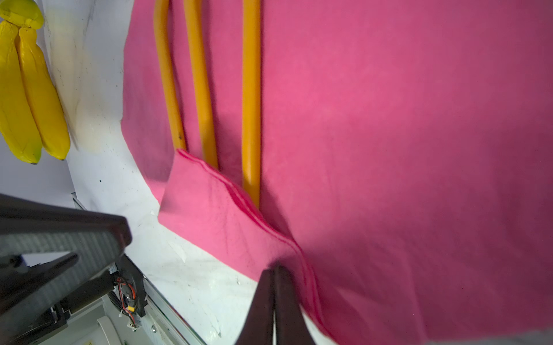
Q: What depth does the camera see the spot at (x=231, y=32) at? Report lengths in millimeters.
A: That's 80 millimeters.
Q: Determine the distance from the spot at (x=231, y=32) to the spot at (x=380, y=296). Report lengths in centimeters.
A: The distance is about 10.9 centimeters.
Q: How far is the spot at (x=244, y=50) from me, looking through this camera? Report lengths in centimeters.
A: The camera is 7.3 centimeters from the spot at (x=244, y=50).
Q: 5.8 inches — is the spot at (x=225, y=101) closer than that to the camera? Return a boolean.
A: True
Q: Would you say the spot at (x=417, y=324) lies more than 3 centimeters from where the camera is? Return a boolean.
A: True
